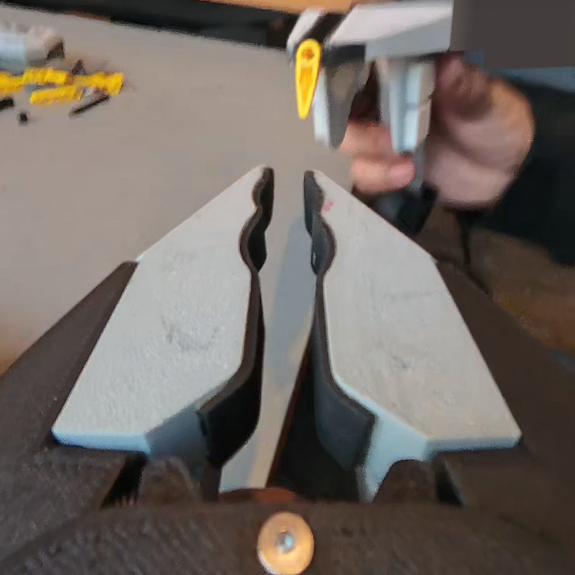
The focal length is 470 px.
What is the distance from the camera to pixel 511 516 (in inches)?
2.37

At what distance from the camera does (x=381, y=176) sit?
242 mm

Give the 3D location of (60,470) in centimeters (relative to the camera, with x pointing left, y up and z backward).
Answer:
(2.9, -2.2, -6.5)

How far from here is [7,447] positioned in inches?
2.64

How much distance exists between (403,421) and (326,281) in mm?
31

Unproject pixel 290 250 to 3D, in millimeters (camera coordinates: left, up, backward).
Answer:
(-2, 25, -270)

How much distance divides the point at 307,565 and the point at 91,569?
2.2 centimetres

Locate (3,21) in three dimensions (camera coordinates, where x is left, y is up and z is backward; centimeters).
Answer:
(35.2, 33.5, -53.9)

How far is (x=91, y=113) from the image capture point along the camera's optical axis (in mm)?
373

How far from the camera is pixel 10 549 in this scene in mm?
58

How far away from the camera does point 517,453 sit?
0.218 feet

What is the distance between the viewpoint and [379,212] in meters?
0.27

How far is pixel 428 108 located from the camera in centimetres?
18.7

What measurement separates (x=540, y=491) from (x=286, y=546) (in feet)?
0.10

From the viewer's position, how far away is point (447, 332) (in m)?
0.08

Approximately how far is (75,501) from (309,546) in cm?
2.9

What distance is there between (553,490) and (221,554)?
41 mm
